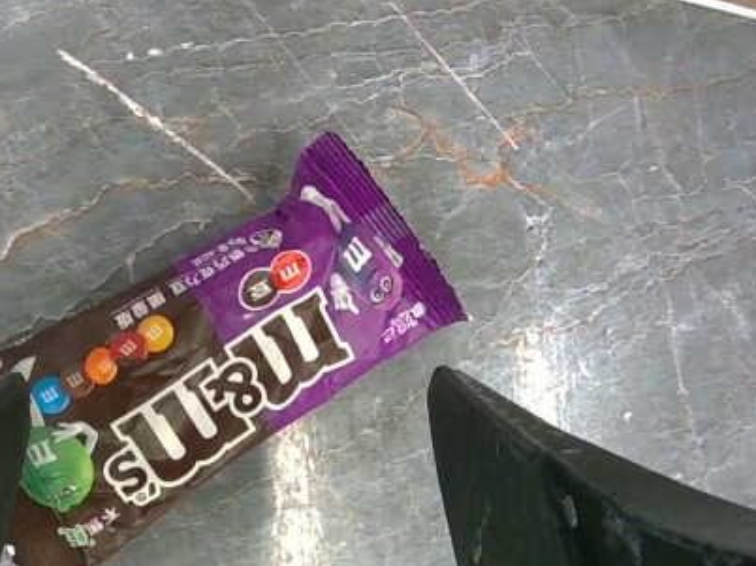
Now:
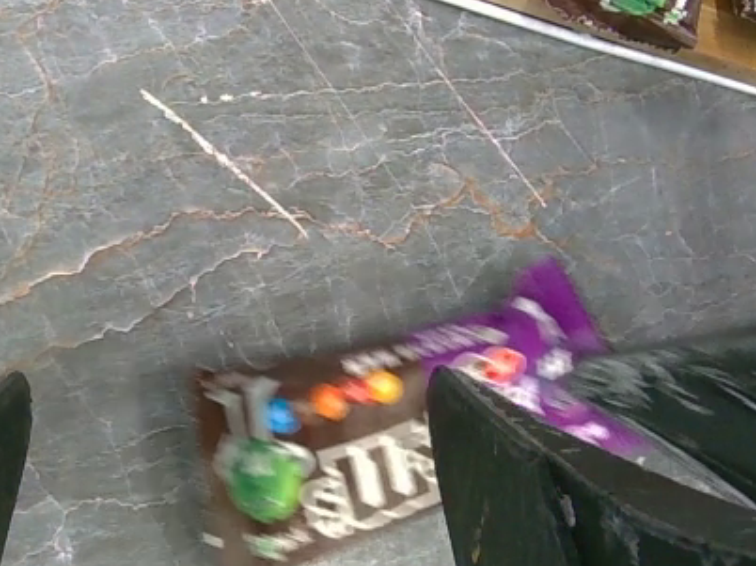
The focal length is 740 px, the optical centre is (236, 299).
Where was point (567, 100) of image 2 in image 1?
[538, 28]
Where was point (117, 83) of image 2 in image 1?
[31, 45]
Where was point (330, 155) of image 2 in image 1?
[274, 108]
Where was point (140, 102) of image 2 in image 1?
[58, 64]
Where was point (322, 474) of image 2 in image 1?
moved
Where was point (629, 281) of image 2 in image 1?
[611, 224]
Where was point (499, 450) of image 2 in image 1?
on the gripper
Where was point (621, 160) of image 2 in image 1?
[600, 91]
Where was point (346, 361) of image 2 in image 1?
moved
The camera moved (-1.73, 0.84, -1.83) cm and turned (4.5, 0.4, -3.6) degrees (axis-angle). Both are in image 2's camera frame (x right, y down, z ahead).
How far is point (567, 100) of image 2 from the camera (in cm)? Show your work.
Same point in image 1: (538, 28)
Lens distortion: small
Corrected for the turn = (538, 28) rotated by (-4.5, -0.4, 3.6) degrees = (539, 111)
Parallax in x = 539 − 567 = -28 px
Pixels from centre = 539 − 236 = 303 px
Depth = (focal length × move right − pixels from centre × move ahead) / parallax = (740 × (-1.73) − 303 × (-1.83)) / (-28) = (-1280.2 − (-554.49)) / (-28) = -725.71 / (-28) = 25.9 cm
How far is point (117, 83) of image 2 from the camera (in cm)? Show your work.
Same point in image 1: (31, 45)
Lens distortion: small
Corrected for the turn = (31, 45) rotated by (-4.5, -0.4, 3.6) degrees = (45, 96)
Parallax in x = 45 − 117 = -72 px
Pixels from centre = 45 − 236 = -191 px
Depth = (focal length × move right − pixels from centre × move ahead) / parallax = (740 × (-1.73) − (-191) × (-1.83)) / (-72) = (-1280.2 − 349.53) / (-72) = -1629.73 / (-72) = 22.6 cm
